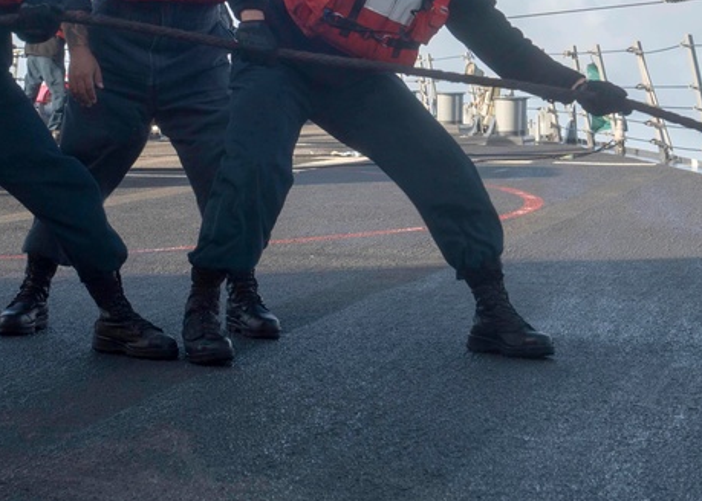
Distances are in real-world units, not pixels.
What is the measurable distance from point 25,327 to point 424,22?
5.37ft

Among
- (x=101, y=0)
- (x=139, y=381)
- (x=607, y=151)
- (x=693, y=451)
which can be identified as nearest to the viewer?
(x=693, y=451)

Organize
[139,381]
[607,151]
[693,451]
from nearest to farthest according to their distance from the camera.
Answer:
1. [693,451]
2. [139,381]
3. [607,151]

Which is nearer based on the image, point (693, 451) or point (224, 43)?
point (693, 451)

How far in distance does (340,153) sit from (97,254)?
1250cm

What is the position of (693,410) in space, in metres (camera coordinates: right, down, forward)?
(0.84, 0.39, 3.52)

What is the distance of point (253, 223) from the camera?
14.2 ft

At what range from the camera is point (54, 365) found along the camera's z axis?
13.7 feet

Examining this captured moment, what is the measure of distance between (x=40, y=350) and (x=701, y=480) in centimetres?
227

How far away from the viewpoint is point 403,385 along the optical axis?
384 centimetres

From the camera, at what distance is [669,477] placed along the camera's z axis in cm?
291

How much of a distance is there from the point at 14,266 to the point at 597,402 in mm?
3864

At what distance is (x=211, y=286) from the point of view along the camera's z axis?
14.3ft

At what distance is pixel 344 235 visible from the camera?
26.5 feet

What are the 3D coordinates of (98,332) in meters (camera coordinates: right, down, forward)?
(-0.77, 0.25, 4.42)

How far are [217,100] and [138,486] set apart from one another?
87.8 inches

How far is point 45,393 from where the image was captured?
377 cm

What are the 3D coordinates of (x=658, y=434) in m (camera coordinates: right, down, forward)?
(0.70, 0.42, 3.27)

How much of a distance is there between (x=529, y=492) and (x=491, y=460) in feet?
0.81

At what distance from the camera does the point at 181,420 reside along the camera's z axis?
3446mm

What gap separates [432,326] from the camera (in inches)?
190

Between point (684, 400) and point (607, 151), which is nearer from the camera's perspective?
point (684, 400)

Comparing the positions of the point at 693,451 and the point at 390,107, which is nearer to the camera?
the point at 693,451
